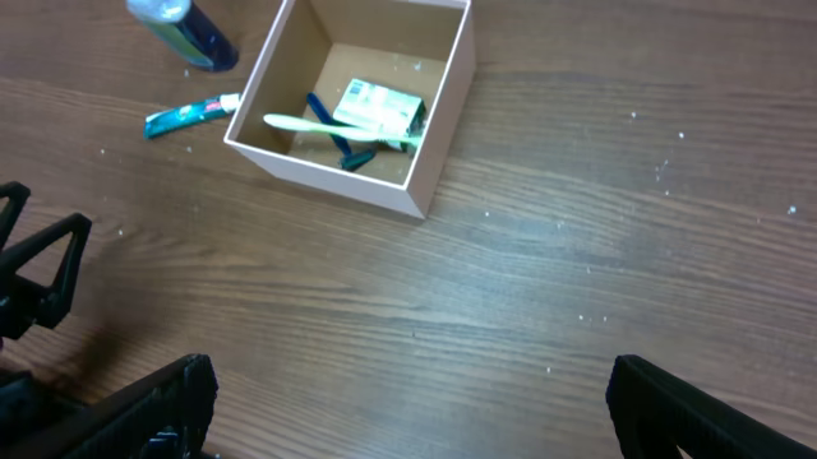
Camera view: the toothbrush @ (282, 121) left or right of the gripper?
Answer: left
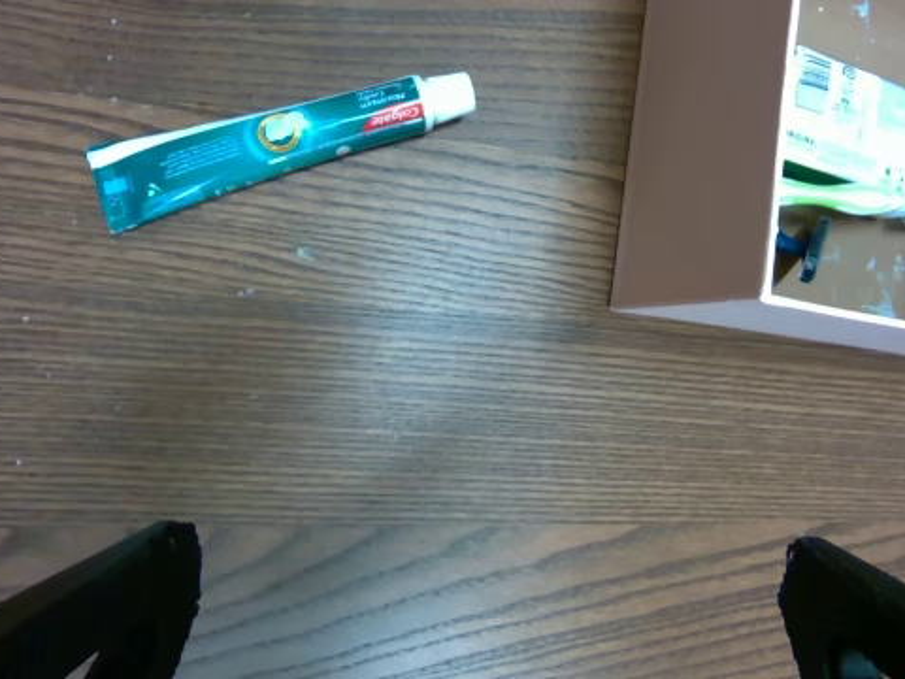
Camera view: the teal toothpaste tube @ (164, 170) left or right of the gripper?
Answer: left
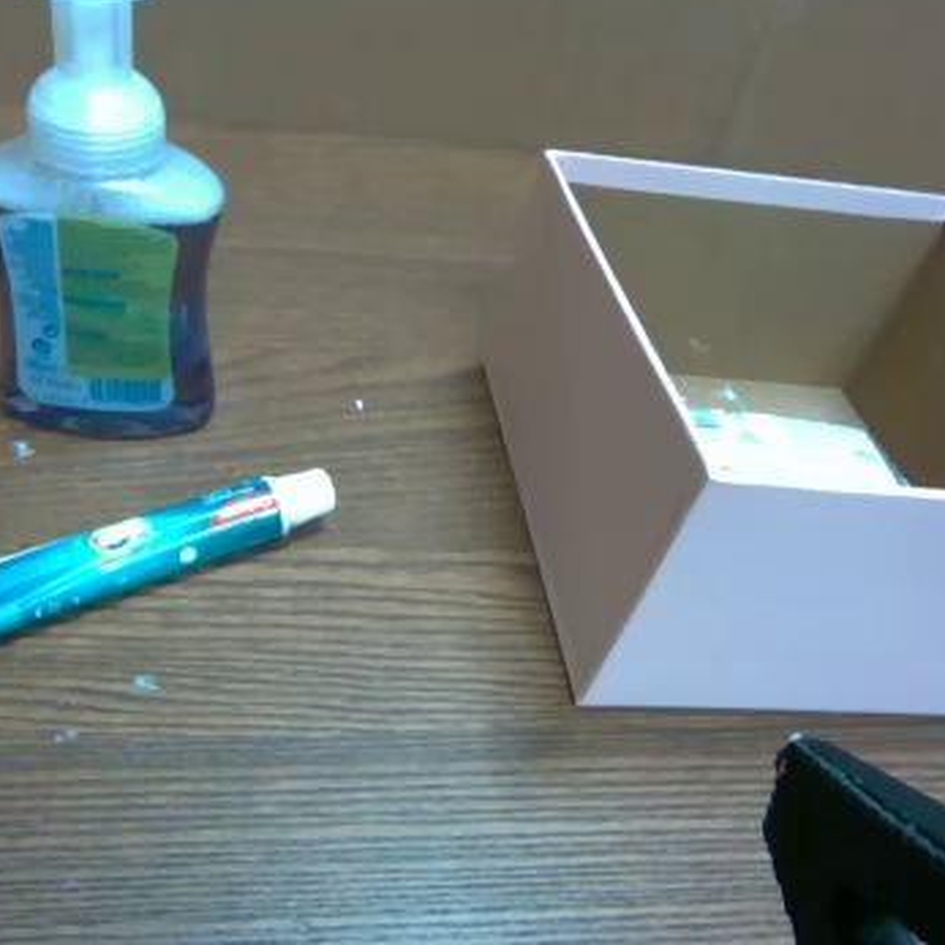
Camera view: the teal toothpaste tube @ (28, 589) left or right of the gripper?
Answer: left
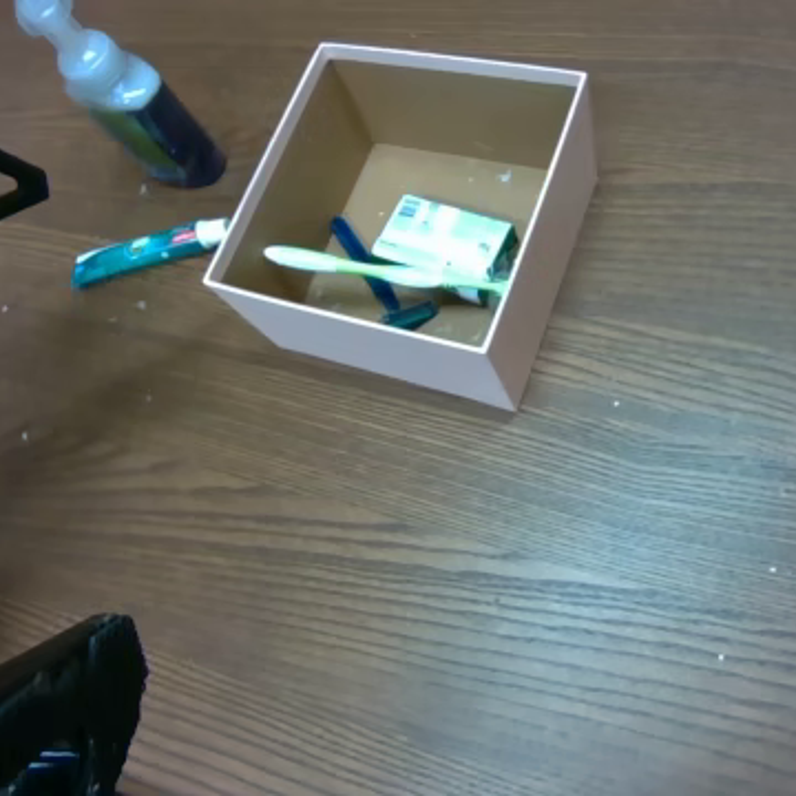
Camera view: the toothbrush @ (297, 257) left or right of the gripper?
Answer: left
